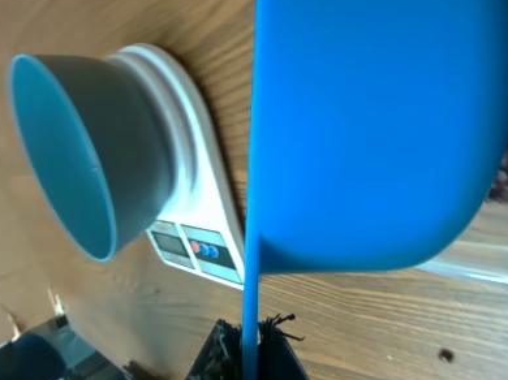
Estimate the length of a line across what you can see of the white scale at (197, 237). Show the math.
Actual size ≈ 21.6 cm
Edge pixels: (151, 46), (205, 278)
Apparent size = √((205 - 151)² + (278 - 46)²) = 238 px
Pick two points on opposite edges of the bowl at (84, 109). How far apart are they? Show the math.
Actual size ≈ 13.5 cm
Edge pixels: (55, 55), (137, 234)
Apparent size = √((137 - 55)² + (234 - 55)²) = 197 px
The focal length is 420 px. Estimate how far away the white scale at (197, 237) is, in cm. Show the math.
Distance = focal length · actual size / apparent size = 420 · 21.6 / 238 = 38.1 cm
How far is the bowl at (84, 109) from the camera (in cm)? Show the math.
Distance = focal length · actual size / apparent size = 420 · 13.5 / 197 = 28.8 cm
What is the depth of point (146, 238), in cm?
52.1
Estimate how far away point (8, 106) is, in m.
0.770
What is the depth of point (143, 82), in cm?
31.2
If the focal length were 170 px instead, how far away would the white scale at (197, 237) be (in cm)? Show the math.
Distance = focal length · actual size / apparent size = 170 · 21.6 / 238 = 15.4 cm
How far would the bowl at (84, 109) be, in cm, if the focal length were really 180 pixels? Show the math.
Distance = focal length · actual size / apparent size = 180 · 13.5 / 197 = 12.3 cm
